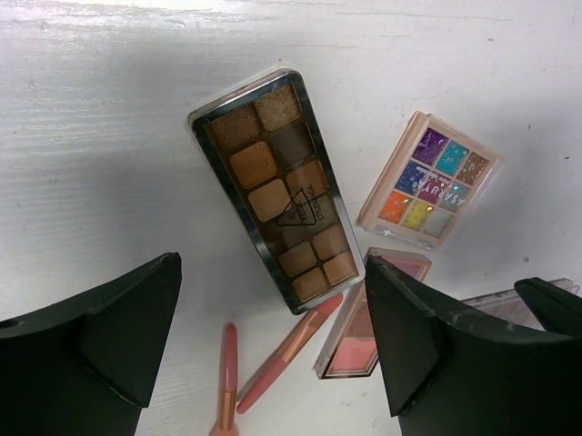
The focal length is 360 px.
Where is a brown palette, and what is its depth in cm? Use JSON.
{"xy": [265, 141], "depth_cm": 16.4}
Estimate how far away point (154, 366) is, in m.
0.122
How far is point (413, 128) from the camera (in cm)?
18.9
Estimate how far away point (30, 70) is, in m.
0.128
